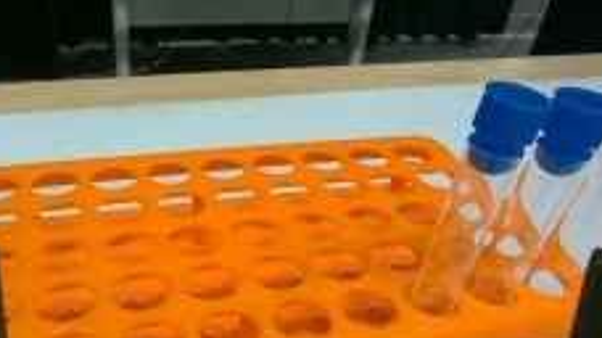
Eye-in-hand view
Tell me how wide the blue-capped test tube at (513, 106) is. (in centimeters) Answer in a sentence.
It's about 1.4 centimeters across.

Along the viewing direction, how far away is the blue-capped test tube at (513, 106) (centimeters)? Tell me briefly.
Around 13.7 centimeters.

